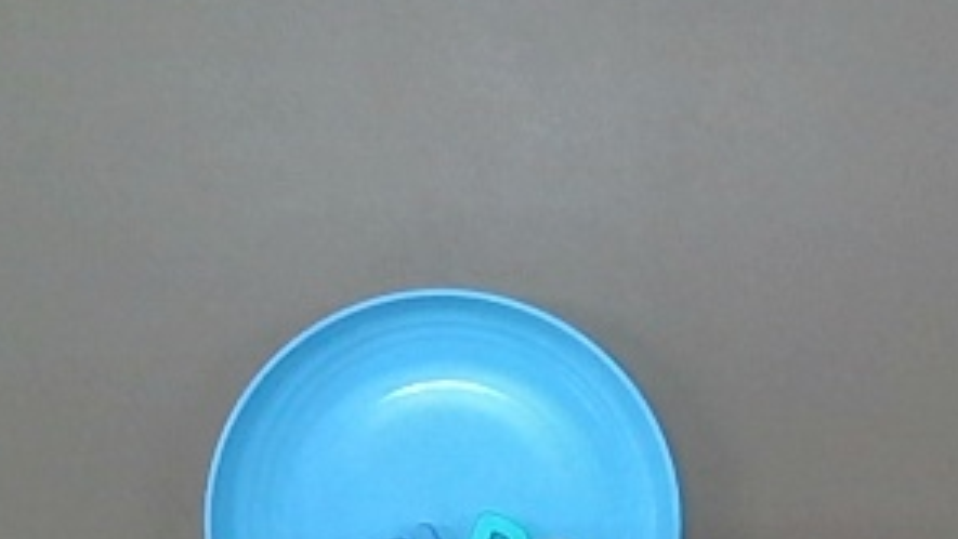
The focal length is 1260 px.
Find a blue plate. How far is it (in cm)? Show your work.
Position in the image: (420, 410)
Edges: (206, 522), (680, 522)
Size in the image = 680 - 206 = 474 px
Actual size ~ 19.7 cm
Distance from the camera = focal length * actual size / size in the image = 1260 * 19.7 / 474 = 52.4 cm
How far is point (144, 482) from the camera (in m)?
0.542
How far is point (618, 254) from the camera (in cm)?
53.7
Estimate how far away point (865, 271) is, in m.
0.541
